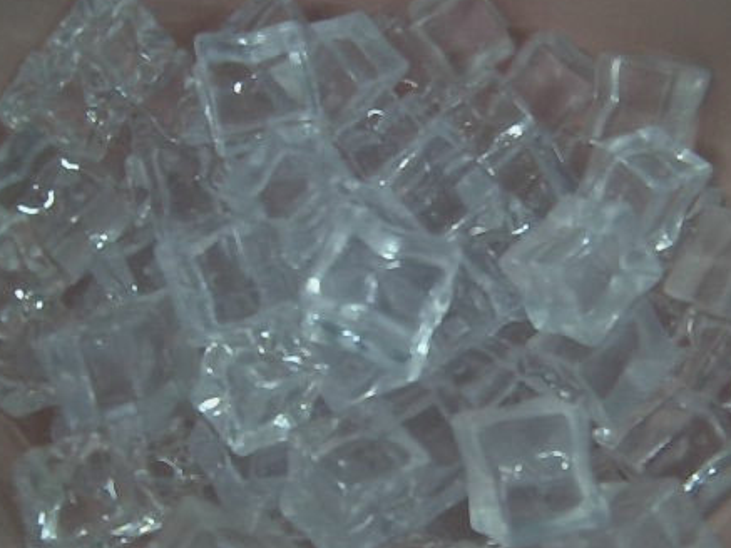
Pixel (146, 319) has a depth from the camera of 6 inches.
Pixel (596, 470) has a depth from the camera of 6 inches.
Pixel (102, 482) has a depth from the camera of 6 inches.
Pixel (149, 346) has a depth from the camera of 6 inches.
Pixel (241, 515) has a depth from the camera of 6 inches.
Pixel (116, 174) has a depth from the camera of 7 inches.
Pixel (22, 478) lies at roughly 5 inches from the camera.
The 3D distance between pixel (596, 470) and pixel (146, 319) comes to 4 inches.
